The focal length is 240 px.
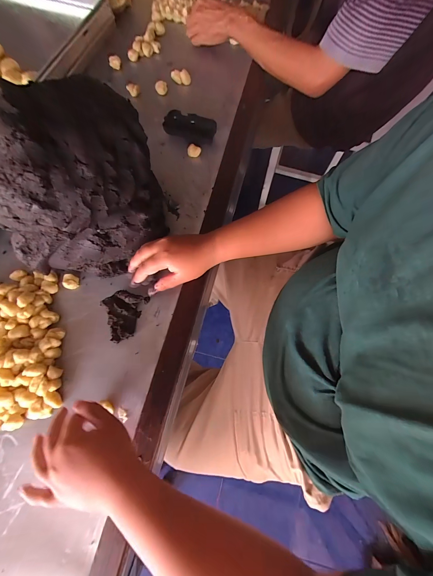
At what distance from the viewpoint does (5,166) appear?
26.4 cm

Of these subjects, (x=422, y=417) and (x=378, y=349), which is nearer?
(x=422, y=417)

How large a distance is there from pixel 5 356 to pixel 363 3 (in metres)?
0.804

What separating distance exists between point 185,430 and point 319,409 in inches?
11.47

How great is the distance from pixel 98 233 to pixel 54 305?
16.5cm

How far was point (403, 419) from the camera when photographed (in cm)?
17.4

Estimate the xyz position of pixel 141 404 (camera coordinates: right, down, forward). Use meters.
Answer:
(-0.116, 0.181, 0.377)

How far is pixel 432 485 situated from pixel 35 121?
0.472 meters

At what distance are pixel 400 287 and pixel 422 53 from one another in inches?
25.28

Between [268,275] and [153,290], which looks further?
[268,275]

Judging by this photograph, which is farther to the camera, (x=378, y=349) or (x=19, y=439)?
(x=19, y=439)

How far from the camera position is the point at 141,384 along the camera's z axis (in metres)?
0.389

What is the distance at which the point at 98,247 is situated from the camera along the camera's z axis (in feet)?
1.253

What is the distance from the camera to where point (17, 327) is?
39.3 centimetres

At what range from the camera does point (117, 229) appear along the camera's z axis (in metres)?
0.378

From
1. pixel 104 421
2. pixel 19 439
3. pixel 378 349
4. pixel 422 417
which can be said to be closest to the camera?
pixel 422 417

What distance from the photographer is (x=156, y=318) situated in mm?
421

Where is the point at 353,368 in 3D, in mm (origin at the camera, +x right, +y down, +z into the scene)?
(135, 79, 241)

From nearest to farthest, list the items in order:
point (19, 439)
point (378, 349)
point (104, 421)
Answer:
point (378, 349), point (104, 421), point (19, 439)

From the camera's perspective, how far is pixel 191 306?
430 mm

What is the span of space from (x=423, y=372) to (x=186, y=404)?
442mm

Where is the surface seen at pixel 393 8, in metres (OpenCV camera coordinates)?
(0.288, -0.456, 0.396)

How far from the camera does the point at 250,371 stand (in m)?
0.469
